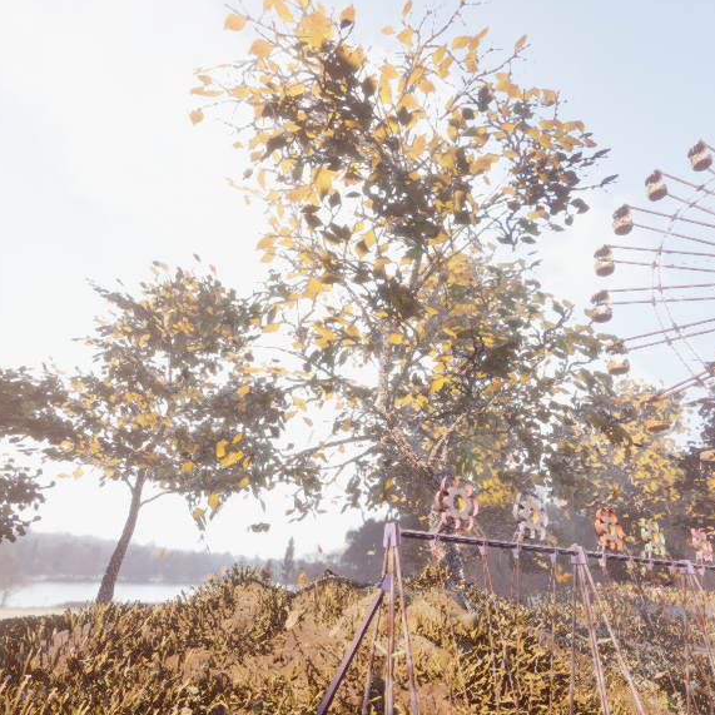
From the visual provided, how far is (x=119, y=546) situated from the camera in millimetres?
35004

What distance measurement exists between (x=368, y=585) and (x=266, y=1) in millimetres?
27969

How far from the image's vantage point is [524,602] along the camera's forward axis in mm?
52852

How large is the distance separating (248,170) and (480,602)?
24853 millimetres

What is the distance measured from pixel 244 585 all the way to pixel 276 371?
37.2 ft

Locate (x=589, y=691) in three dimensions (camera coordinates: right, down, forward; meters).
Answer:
(10.05, 14.49, 16.34)

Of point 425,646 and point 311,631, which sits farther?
point 311,631

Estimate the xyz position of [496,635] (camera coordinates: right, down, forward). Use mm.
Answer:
(5702, 11371, 15670)

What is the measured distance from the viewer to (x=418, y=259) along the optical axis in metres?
21.2

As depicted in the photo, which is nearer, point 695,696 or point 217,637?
point 217,637

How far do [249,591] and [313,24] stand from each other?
24661 millimetres

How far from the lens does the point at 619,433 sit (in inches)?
1018

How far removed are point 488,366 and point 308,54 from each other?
48.0 ft

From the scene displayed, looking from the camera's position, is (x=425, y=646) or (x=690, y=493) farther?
(x=690, y=493)

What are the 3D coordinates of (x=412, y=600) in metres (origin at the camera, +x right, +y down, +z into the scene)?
(2.81, 12.26, 19.57)

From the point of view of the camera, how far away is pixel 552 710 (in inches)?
532

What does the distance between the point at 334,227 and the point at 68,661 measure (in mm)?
19829

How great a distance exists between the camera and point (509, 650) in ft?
50.6

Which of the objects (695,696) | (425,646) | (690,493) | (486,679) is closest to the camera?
(486,679)

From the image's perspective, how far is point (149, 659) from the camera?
52.7 ft

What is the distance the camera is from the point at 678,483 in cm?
3960

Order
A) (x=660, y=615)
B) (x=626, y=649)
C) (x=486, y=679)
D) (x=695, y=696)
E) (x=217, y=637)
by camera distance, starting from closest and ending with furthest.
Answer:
(x=486, y=679) → (x=217, y=637) → (x=695, y=696) → (x=626, y=649) → (x=660, y=615)

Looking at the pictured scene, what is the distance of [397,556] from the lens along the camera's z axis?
7.19 meters
